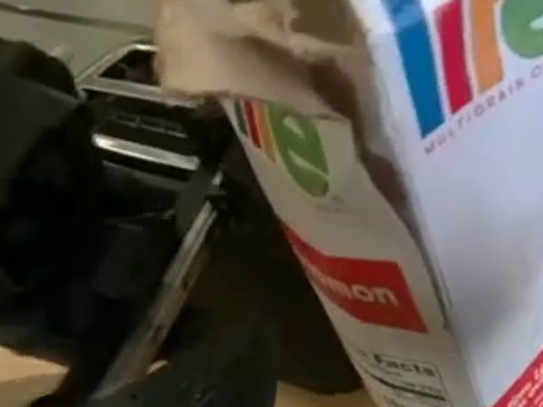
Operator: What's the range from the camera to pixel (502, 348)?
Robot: 9.9 centimetres
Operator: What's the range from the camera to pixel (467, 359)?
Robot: 9.5 centimetres
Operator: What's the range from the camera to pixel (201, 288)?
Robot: 35.1 centimetres
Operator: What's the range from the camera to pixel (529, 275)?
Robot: 9.6 centimetres
